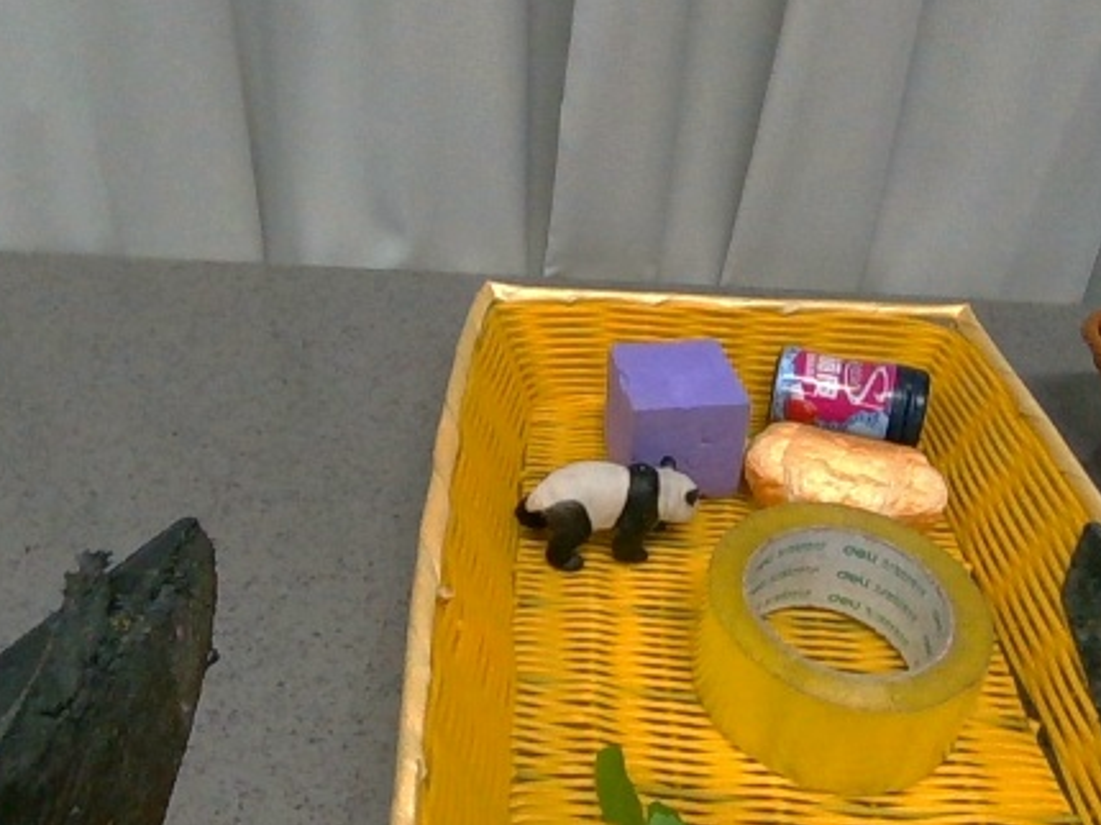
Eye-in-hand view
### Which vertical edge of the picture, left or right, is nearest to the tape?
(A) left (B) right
B

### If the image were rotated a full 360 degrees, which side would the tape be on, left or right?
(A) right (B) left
A

